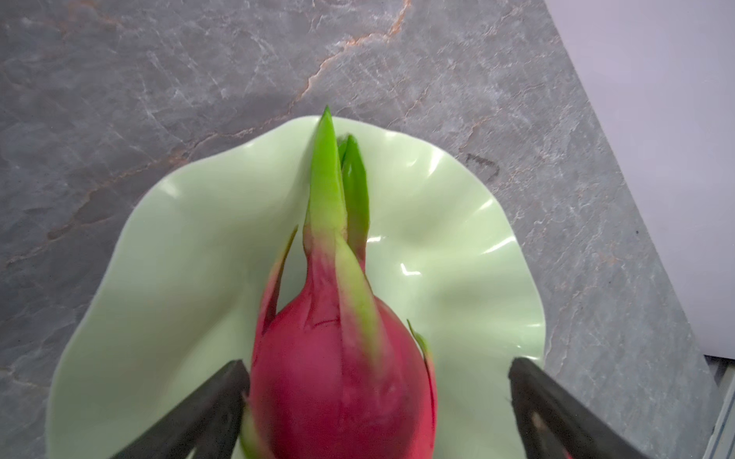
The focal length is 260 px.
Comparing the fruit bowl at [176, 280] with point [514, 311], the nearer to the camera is the fruit bowl at [176, 280].
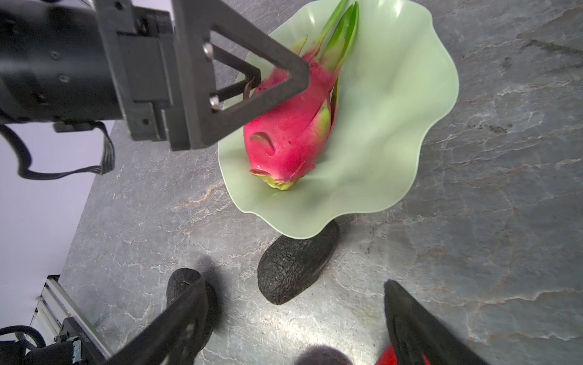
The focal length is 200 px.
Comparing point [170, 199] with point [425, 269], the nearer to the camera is point [425, 269].
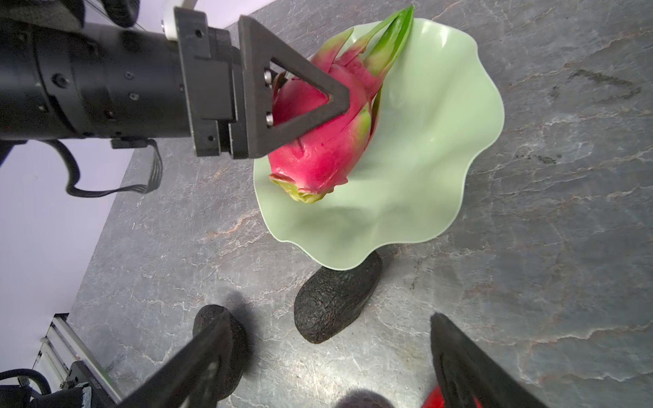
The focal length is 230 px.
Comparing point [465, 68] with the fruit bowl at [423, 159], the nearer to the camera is point [465, 68].
